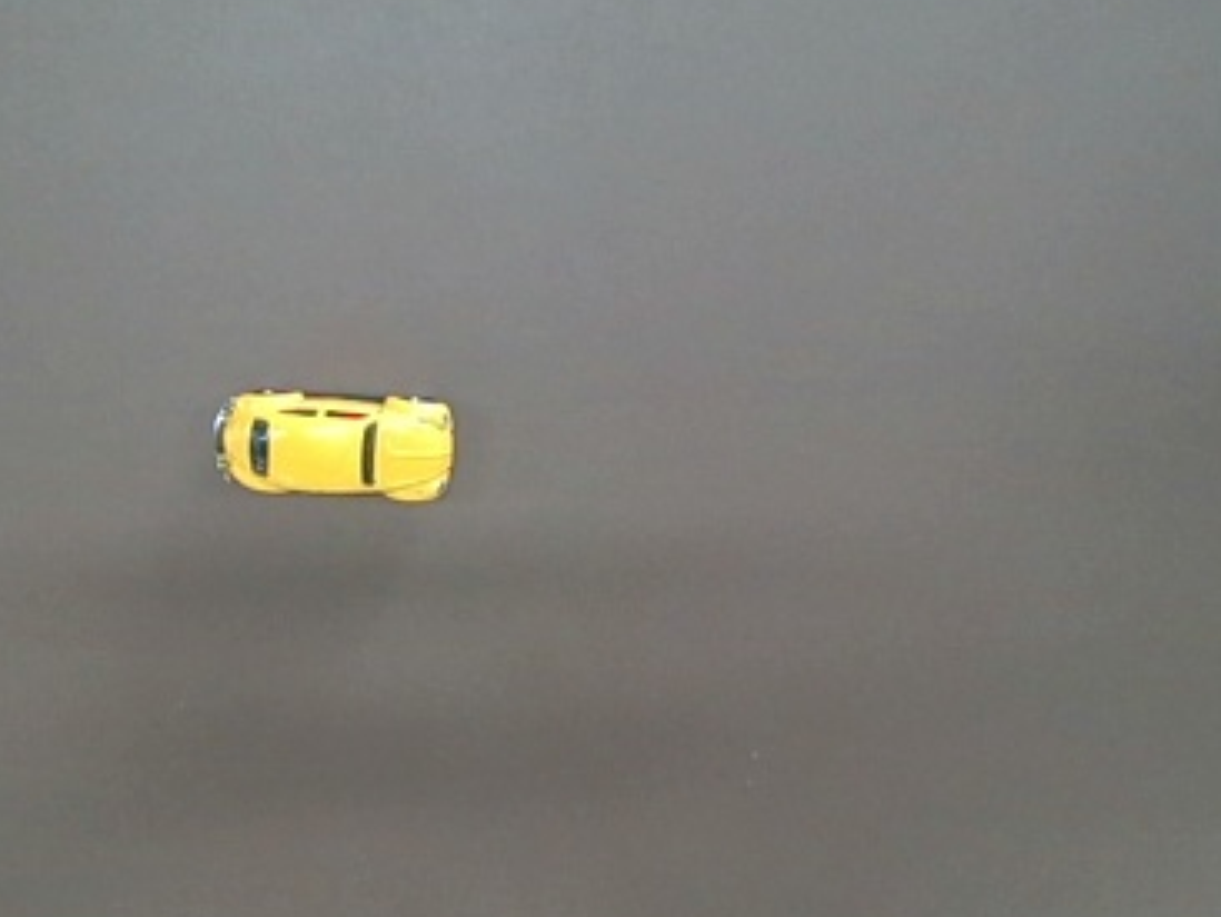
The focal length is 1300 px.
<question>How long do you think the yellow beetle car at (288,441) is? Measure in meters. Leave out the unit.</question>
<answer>0.109</answer>
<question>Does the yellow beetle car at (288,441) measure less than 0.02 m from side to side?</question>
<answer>nope</answer>
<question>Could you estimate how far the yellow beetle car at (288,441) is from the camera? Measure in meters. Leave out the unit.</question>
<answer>0.581</answer>
